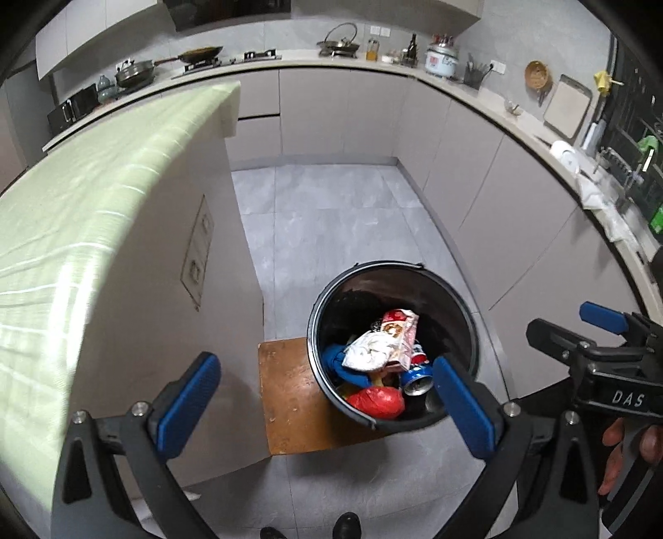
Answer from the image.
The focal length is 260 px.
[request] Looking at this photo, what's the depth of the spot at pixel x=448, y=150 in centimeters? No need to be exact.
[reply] About 110 centimeters.
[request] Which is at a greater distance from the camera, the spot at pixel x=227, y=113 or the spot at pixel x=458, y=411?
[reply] The spot at pixel x=227, y=113.
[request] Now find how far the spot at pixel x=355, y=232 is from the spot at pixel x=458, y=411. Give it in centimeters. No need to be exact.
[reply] About 132 centimeters.
